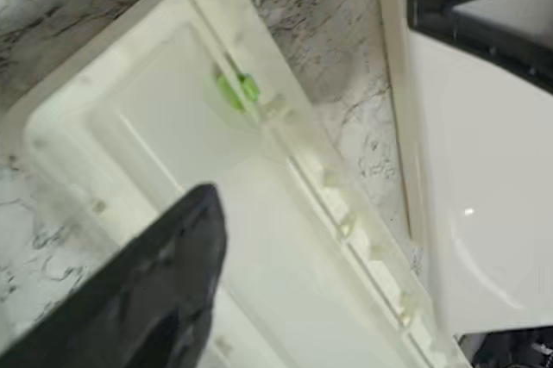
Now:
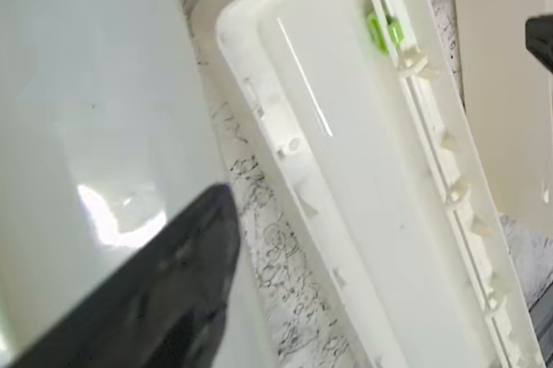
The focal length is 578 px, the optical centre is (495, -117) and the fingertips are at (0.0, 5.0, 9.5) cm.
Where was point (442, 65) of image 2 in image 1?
[310, 115]
